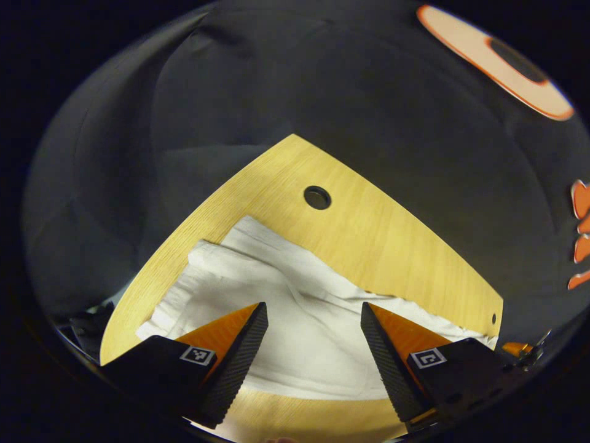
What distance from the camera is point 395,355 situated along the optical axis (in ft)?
0.210

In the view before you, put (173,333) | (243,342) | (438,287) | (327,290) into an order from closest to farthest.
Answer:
1. (243,342)
2. (173,333)
3. (327,290)
4. (438,287)

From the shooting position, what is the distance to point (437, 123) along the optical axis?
196 millimetres

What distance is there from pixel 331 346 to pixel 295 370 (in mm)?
64

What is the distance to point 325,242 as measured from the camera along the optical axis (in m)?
0.307

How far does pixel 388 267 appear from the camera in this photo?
1.058 ft

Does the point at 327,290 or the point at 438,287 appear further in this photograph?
the point at 438,287

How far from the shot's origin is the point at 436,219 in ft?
1.219

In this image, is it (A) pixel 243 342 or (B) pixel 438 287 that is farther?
(B) pixel 438 287

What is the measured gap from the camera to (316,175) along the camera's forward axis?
37.6cm

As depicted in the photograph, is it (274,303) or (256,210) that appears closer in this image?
(274,303)

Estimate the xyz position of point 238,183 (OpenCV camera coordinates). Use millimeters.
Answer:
(-96, -73, 316)

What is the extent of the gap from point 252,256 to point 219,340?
17.4cm

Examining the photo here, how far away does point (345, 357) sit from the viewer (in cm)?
21.0

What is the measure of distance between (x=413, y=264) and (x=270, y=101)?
452 mm

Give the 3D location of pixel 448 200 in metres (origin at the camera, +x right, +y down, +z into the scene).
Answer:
(0.305, -0.050, 0.303)

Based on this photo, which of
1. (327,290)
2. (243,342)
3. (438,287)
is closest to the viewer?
(243,342)

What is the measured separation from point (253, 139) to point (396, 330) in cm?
40.7

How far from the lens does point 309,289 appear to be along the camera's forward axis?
0.251m

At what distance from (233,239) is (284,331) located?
152mm

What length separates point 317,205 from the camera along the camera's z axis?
34.3 centimetres

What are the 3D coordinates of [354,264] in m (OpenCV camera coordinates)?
(0.097, 0.079, 0.303)

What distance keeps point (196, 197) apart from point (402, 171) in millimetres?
469
